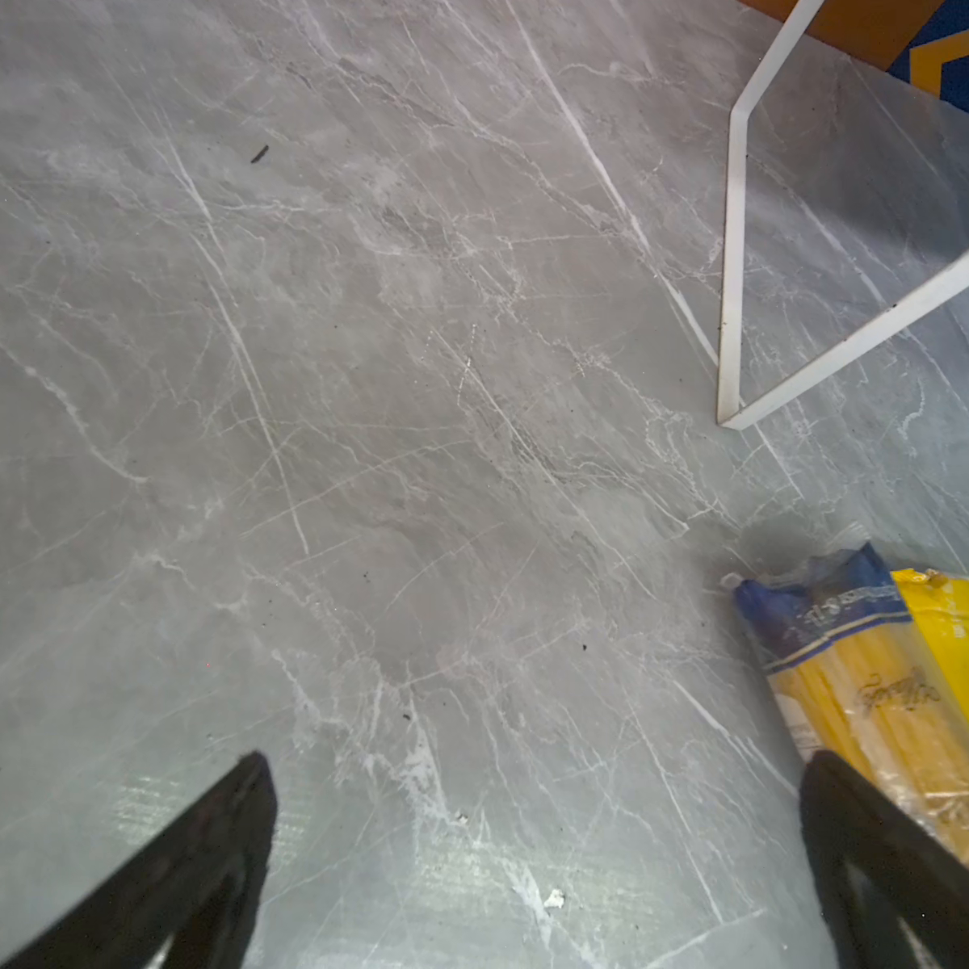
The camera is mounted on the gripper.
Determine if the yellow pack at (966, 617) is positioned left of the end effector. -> No.
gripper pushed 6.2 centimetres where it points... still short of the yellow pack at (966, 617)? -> Yes.
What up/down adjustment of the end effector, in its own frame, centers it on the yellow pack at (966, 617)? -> Down by 7.9 centimetres.
